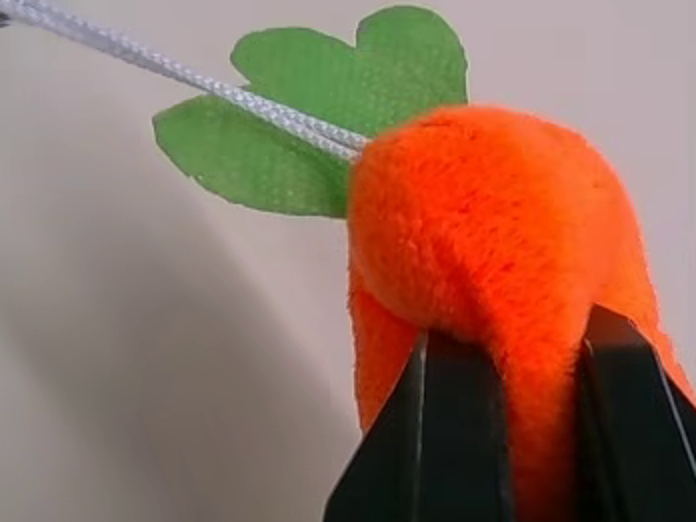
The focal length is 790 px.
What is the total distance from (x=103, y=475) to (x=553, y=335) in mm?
111

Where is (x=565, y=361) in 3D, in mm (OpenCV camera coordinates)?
(20, 9, 73)

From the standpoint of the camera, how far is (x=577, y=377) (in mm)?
73

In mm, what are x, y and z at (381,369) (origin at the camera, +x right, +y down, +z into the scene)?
(4, 13, 95)

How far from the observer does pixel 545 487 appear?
0.230 ft

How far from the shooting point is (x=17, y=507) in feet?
0.488

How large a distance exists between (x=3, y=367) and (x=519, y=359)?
0.117 m

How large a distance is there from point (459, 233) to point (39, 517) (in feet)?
0.354

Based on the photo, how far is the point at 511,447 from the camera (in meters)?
0.070

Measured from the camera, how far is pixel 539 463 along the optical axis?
0.230 ft

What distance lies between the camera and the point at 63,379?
0.160 meters

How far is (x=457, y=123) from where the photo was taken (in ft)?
0.300

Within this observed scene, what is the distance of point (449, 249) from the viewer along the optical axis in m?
0.079

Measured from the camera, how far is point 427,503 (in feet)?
0.201

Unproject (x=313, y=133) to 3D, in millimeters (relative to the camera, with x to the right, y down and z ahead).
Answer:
(-5, -21, 128)

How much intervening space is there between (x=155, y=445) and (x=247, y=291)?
0.126 feet

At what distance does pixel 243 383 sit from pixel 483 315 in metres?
0.107
